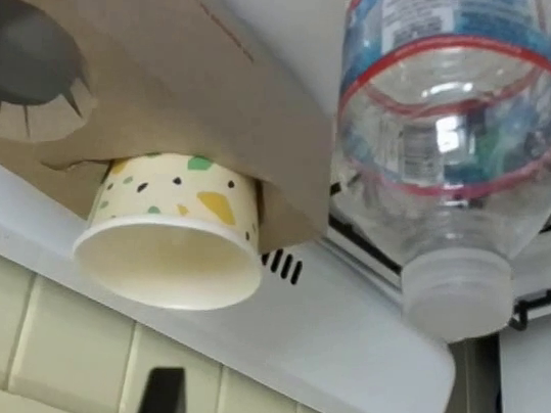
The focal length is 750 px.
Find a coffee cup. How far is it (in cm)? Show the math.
Pixel: (177, 211)
Edges: (86, 221), (258, 240)
Apparent size = √((258 - 86)² + (240 - 221)²) = 173 px
Real size ≈ 7.8 cm
Depth = focal length · real size / apparent size = 750 · 7.8 / 173 = 33.8 cm
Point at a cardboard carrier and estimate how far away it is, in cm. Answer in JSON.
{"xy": [186, 78], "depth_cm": 31.4}
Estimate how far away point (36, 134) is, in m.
0.334
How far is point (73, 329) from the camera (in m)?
0.509
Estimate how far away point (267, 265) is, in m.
0.561
